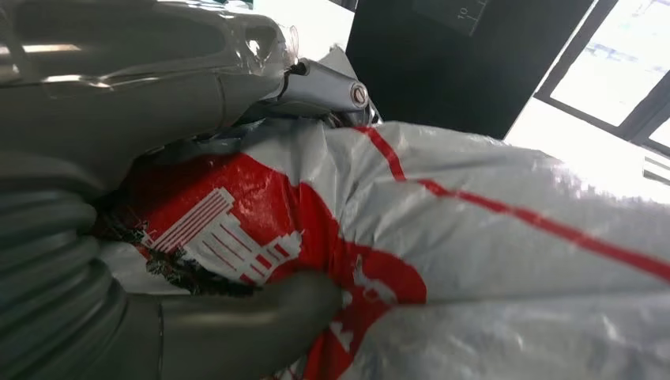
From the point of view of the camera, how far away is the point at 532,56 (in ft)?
0.670
